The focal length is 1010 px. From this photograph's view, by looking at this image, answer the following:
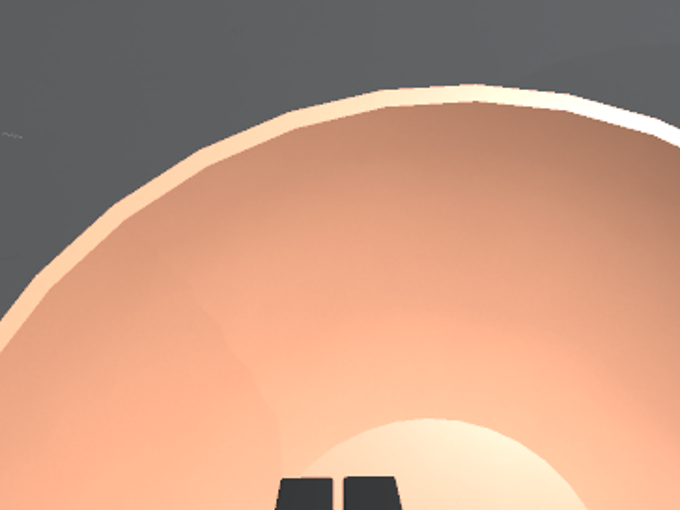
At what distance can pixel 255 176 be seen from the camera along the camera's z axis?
0.174 m

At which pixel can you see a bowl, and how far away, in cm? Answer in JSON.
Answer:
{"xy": [520, 391], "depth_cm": 21.7}

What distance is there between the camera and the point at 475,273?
0.206m

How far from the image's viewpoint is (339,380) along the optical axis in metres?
0.214

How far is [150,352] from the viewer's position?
0.187 m

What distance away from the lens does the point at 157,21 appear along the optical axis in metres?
0.232
